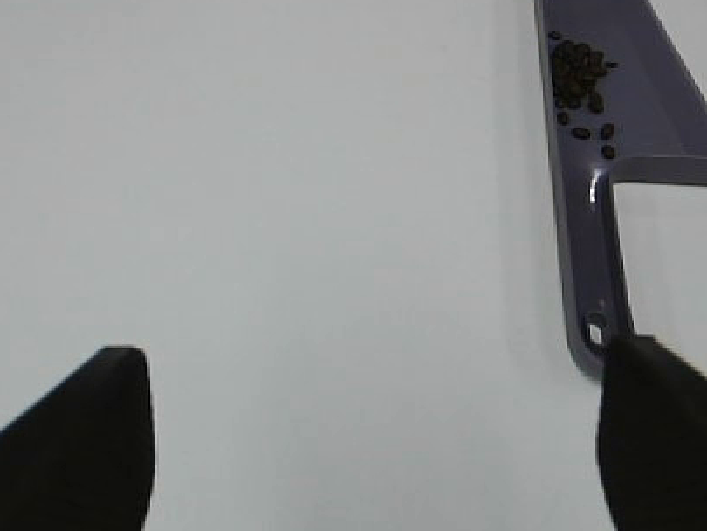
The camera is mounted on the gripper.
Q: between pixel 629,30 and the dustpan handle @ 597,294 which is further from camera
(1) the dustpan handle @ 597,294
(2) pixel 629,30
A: (2)
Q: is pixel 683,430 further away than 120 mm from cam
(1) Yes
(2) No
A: (2)
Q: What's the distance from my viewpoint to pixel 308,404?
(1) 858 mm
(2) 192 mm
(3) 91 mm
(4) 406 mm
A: (4)
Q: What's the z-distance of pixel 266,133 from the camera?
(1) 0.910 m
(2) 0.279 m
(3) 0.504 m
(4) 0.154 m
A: (3)
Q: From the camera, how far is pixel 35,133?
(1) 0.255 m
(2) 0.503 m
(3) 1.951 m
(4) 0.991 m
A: (2)
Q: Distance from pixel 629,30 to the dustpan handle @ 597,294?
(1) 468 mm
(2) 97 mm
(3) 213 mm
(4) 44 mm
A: (3)
